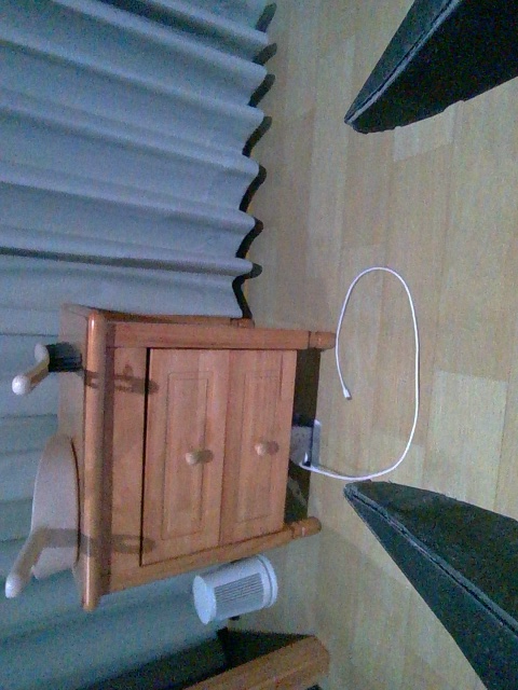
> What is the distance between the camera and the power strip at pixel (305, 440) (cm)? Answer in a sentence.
Relative to the camera, the power strip at pixel (305, 440) sits at a depth of 96.9 centimetres.
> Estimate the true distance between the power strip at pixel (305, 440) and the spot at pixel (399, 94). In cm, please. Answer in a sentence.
The vector from the power strip at pixel (305, 440) to the spot at pixel (399, 94) has a length of 92.4 centimetres.
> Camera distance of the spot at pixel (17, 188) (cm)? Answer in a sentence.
From the lens, the spot at pixel (17, 188) is about 85.1 centimetres away.
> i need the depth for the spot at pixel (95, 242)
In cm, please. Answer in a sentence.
The spot at pixel (95, 242) is at a depth of 90.6 centimetres.
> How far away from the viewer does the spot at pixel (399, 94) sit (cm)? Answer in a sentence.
The spot at pixel (399, 94) has a depth from the camera of 8.7 centimetres.
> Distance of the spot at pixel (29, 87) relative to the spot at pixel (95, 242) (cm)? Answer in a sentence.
The Euclidean distance from the spot at pixel (95, 242) to the spot at pixel (29, 87) measures 30.8 centimetres.
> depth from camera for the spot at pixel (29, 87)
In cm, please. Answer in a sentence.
From where the picture was taken, the spot at pixel (29, 87) is about 82.5 centimetres away.
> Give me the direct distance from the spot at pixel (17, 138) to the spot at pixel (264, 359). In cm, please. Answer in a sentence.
The distance from the spot at pixel (17, 138) to the spot at pixel (264, 359) is 64.9 centimetres.
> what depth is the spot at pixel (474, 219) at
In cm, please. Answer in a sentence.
Seen from the camera, the spot at pixel (474, 219) lies at a depth of 67.1 centimetres.
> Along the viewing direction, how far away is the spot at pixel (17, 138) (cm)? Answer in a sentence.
The camera's distance to the spot at pixel (17, 138) comes out to 83.3 centimetres.
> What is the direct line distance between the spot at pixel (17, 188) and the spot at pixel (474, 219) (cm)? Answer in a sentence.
Measured in 3D, the distance from the spot at pixel (17, 188) to the spot at pixel (474, 219) is 85.1 centimetres.
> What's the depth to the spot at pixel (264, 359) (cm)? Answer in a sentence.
The range from the camera to the spot at pixel (264, 359) is 81.8 centimetres.
